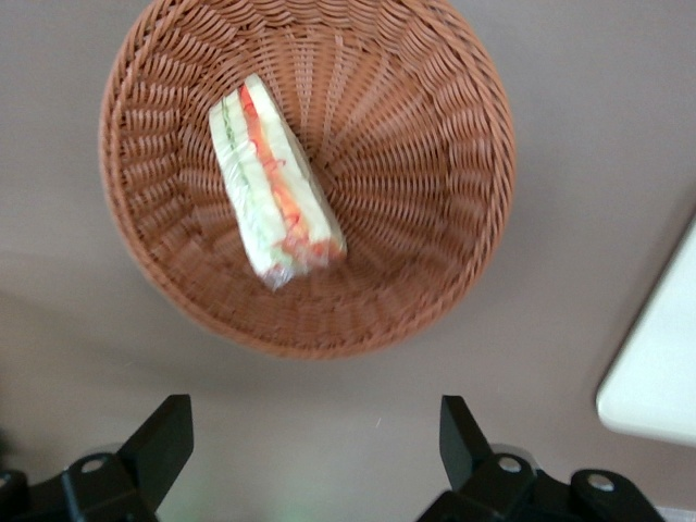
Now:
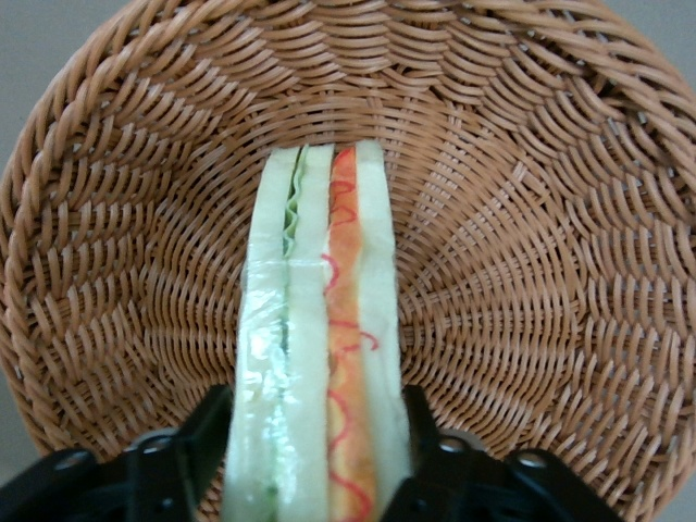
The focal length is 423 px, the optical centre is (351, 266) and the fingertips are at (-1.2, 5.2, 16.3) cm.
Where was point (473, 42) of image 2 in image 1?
out of view
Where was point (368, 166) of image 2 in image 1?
[253, 88]
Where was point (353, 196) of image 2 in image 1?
[253, 107]
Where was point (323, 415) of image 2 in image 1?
[273, 200]
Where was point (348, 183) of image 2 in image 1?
[249, 103]
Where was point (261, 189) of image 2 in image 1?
[212, 130]
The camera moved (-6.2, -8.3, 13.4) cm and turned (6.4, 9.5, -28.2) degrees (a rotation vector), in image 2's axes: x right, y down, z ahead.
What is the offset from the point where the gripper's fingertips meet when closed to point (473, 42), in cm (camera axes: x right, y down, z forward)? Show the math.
Same point in image 1: out of view, so can't triangulate
Depth by eye ≈ 14.9 cm
Right of the camera ≈ 4.4 cm
Down from the camera ≈ -8.0 cm
From the fingertips = (right, down, depth) − fingertips = (4.4, -8.0, 14.9) − (-1.2, 5.2, 16.3) = (5.6, -13.2, -1.4) cm
Between the fingers? no
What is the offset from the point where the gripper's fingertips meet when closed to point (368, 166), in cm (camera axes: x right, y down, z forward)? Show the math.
Same point in image 1: (253, 88)
Lens distortion: small
Without the rotation = (253, 88) rotated by (-6.4, -9.5, 28.2) degrees = (271, 93)
Disparity in x = 271 − 368 = -97 px
Pixels from centre = 271 − 351 = -80 px
Depth = (focal length × move right − pixels from centre × move ahead) / disparity = (423 × (-6.2) − (-80) × 13.4) / (-97) = (-2622.6 − (-1072)) / (-97) = -1550.6 / (-97) = 16.0 cm
Right of the camera = (x − centre x) × depth / focal length = (368 − 351) × 16.0 / 423 = 0.6 cm
Down from the camera = (y − centre y) × depth / focal length = (166 − 266) × 16.0 / 423 = -3.8 cm
From the fingertips = (right, down, depth) − fingertips = (0.6, -3.8, 16.0) − (-1.2, 5.2, 16.3) = (1.8, -9.0, -0.3) cm
Between the fingers? no
